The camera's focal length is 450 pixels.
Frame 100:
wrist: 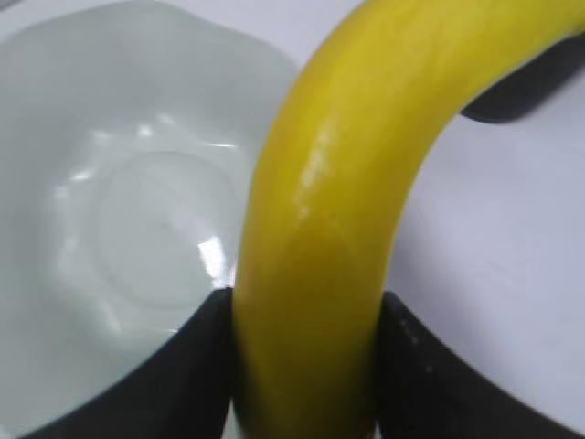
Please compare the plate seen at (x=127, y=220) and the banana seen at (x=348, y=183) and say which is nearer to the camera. Depth-wise, of the plate seen at (x=127, y=220) and the banana seen at (x=348, y=183), the nearer is the banana.
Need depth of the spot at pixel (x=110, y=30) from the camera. The camera sees the spot at pixel (x=110, y=30) at a depth of 27.5 cm.
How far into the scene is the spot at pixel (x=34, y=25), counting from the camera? The depth of the spot at pixel (x=34, y=25) is 28.5 cm.
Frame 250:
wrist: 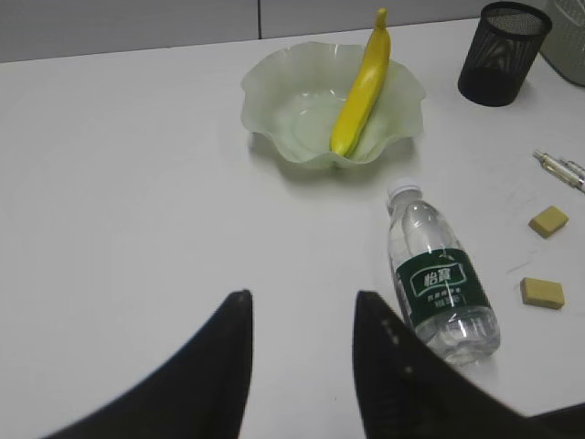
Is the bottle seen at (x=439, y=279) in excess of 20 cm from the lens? yes
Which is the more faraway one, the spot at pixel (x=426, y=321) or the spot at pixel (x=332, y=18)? Between the spot at pixel (x=426, y=321) and the spot at pixel (x=332, y=18), the more distant from the lens is the spot at pixel (x=332, y=18).
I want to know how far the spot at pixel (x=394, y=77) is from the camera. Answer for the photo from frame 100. The spot at pixel (x=394, y=77) sits 8.6 cm from the camera.
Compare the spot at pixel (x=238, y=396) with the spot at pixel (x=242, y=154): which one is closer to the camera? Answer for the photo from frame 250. Comparing how far the spot at pixel (x=238, y=396) and the spot at pixel (x=242, y=154) are from the camera, the nearer is the spot at pixel (x=238, y=396).
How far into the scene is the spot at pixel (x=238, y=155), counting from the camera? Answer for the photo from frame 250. The depth of the spot at pixel (x=238, y=155) is 51.9 cm.
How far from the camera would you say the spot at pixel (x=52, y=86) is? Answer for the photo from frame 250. The z-distance from the camera to the spot at pixel (x=52, y=86) is 59.5 cm.
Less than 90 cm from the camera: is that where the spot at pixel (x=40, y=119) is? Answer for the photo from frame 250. yes
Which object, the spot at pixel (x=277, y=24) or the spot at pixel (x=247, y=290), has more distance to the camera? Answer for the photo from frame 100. Of the spot at pixel (x=277, y=24) and the spot at pixel (x=247, y=290), the more remote from the camera is the spot at pixel (x=277, y=24).
